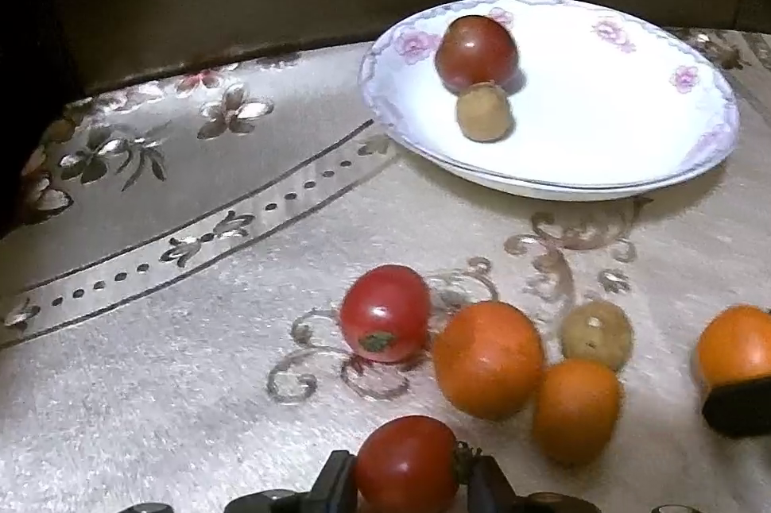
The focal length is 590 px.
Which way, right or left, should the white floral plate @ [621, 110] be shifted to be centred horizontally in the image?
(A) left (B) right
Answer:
A
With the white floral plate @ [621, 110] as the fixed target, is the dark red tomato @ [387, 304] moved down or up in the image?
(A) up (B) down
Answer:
A
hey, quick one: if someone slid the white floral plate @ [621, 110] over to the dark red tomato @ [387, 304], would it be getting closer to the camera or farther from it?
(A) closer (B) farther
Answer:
A
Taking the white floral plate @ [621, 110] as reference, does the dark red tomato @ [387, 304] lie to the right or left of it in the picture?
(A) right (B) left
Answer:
B
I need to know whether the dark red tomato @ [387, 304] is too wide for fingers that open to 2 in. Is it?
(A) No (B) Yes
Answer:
A
